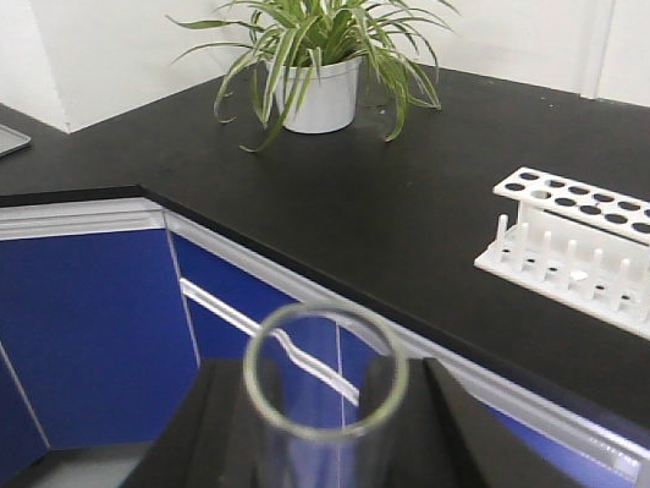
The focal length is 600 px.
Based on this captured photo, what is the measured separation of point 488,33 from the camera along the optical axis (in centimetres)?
124.9

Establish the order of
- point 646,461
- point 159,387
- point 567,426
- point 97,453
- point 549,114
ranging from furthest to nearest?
point 97,453, point 159,387, point 549,114, point 567,426, point 646,461

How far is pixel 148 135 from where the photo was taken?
3.716 ft

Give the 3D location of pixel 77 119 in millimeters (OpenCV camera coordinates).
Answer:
(-471, -238, 1149)

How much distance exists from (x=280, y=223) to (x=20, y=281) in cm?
55.1

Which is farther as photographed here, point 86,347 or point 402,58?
point 86,347

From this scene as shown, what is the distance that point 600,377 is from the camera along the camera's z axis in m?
0.59

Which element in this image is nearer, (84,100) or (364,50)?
(364,50)

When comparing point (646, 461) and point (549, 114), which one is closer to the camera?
point (646, 461)

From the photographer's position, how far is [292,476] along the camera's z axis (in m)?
0.09

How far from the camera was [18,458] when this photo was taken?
1305mm

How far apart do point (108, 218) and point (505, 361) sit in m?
0.71

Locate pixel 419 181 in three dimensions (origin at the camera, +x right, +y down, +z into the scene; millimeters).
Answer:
(146, -96, 932)

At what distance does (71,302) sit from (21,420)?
345 millimetres

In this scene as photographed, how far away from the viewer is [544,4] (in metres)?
1.15

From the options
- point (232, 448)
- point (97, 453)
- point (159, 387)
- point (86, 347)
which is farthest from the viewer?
point (97, 453)

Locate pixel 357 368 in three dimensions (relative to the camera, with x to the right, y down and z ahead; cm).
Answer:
(0.5, 2.1, 10.2)

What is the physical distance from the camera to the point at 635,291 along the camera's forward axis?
2.172 ft

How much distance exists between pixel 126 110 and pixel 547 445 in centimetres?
98.3

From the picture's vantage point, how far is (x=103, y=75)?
1158 mm

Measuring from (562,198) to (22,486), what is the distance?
51.70 inches

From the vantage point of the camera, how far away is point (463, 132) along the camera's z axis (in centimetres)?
106.8

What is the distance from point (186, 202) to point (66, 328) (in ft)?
1.44
